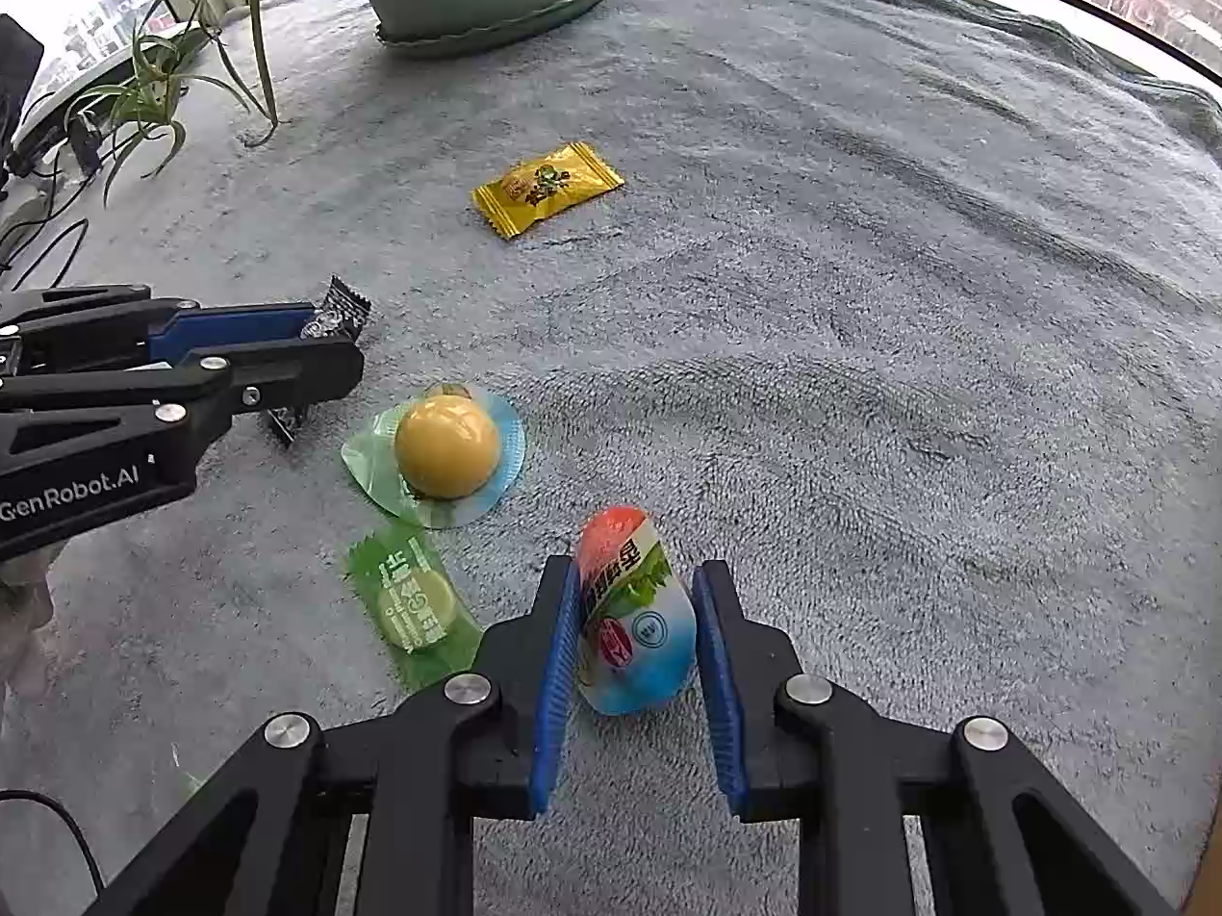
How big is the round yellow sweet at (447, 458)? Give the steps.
Physical size ≈ 2.7 cm
Opposite edges: (447, 394), (447, 498)
Size in the image = 498 − 394 = 104 px
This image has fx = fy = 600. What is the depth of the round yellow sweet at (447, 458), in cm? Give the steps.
Distance = focal length × physical size / size in the image = 600 × 2.7 / 104 = 15.6 cm
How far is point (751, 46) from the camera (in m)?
0.239
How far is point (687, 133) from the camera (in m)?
0.209
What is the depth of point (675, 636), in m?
0.101
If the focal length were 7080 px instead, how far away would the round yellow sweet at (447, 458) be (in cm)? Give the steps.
Distance = focal length × physical size / size in the image = 7080 × 2.7 / 104 = 183.8 cm
